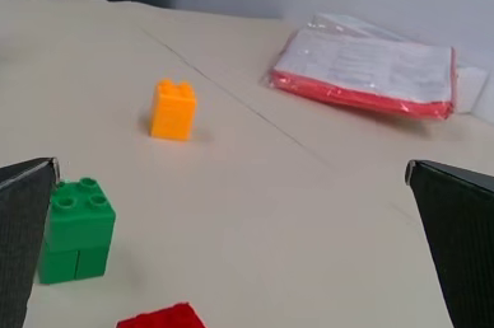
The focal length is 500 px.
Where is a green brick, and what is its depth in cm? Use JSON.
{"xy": [83, 216], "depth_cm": 22.7}
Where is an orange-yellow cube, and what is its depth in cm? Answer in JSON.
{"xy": [175, 101], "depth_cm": 39.2}
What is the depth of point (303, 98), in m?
0.588
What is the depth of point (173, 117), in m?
0.396
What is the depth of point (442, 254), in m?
0.089
